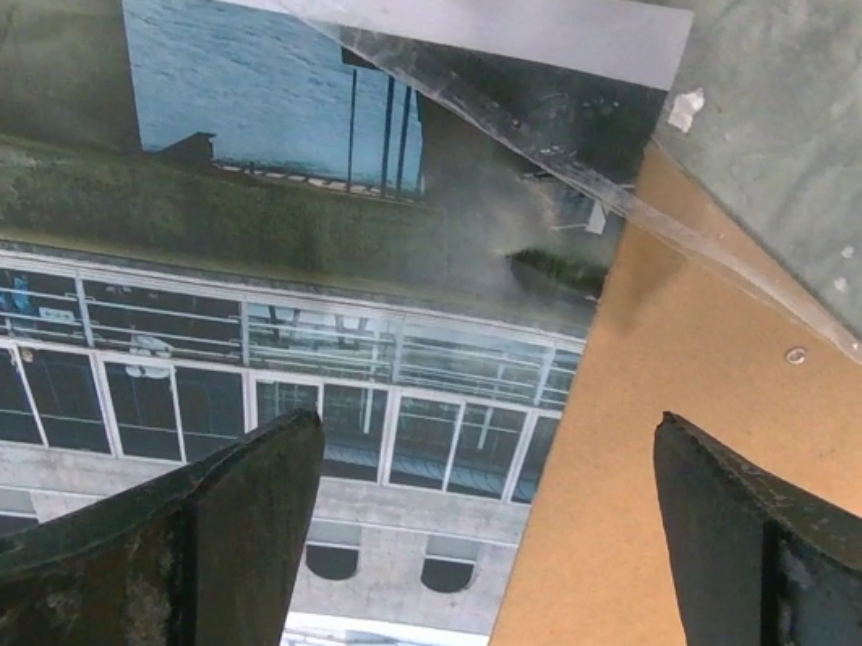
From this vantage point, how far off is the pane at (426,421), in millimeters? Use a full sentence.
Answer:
The pane at (426,421) sits 186 mm from the camera.
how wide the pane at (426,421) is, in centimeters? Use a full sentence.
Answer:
The pane at (426,421) has a width of 1.4 cm.
